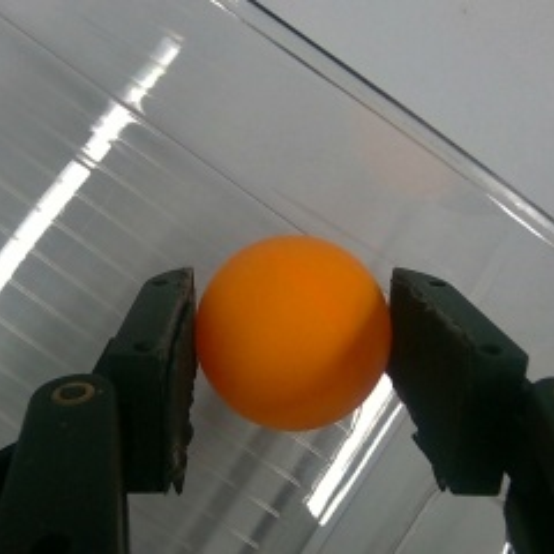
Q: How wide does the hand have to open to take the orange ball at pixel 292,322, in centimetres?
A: 3.5
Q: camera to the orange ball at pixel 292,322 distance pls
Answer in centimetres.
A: 8.3
